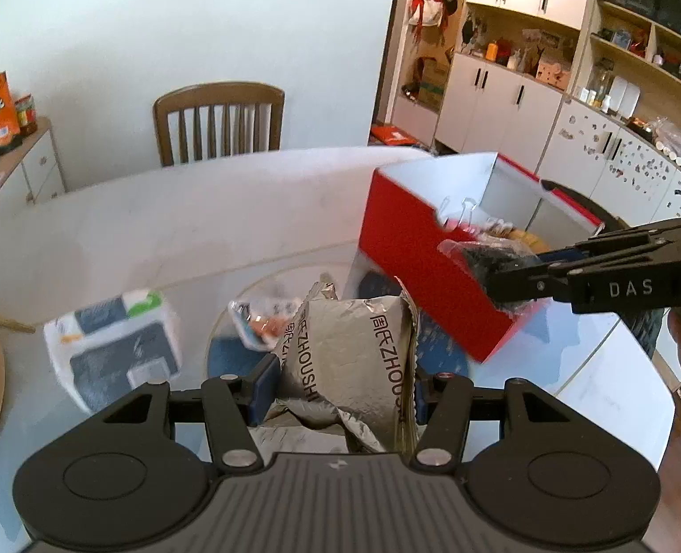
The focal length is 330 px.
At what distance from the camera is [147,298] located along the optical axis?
23.2 centimetres

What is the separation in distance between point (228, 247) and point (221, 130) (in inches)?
35.73

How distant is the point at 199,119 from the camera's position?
1.020m

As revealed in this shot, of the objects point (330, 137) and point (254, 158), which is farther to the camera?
point (330, 137)

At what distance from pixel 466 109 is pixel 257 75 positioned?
5.908 feet

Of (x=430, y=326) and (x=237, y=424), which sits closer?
(x=237, y=424)

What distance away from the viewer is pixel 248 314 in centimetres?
30.4

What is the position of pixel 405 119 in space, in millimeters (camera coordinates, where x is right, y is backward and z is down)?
(612, -2833, -1476)

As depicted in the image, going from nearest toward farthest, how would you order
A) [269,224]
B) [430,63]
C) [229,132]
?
[269,224] → [229,132] → [430,63]

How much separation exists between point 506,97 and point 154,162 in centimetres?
215.3

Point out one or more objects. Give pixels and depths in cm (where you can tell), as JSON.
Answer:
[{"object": "red box", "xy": [412, 261], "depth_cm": 34.4}, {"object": "white glass-topped table", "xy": [186, 234]}, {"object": "blue-and-white tissue pack", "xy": [115, 340], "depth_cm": 21.8}, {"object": "silver foil snack packet", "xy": [354, 354], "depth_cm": 12.3}]

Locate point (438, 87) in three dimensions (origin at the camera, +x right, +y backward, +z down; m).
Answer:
(0.820, -2.372, -1.584)

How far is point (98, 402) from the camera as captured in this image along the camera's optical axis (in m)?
0.192

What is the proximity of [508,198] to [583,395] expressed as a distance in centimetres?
33.5

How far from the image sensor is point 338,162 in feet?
1.949

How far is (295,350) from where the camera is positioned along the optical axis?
0.132 meters

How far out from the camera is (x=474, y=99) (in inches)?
81.69

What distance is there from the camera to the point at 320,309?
0.135m
